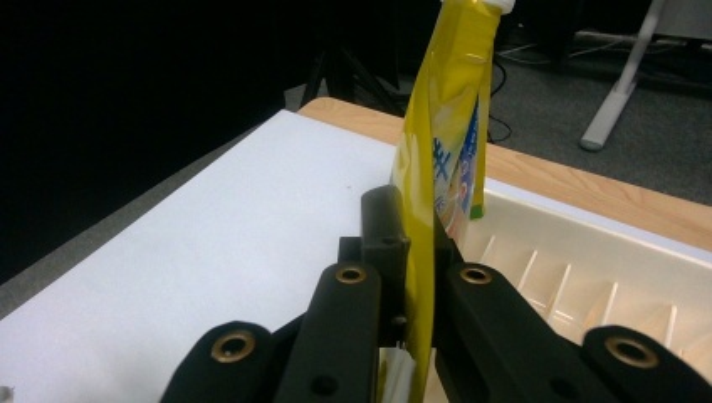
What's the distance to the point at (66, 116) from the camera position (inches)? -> Around 36.5 inches.
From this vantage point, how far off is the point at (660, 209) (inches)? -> Around 14.0 inches.
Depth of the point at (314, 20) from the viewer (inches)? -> Around 52.9 inches.
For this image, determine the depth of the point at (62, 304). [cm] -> Around 34.3 centimetres.
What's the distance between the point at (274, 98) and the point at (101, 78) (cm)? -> Around 56.1 centimetres.
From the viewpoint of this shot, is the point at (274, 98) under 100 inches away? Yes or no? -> Yes.
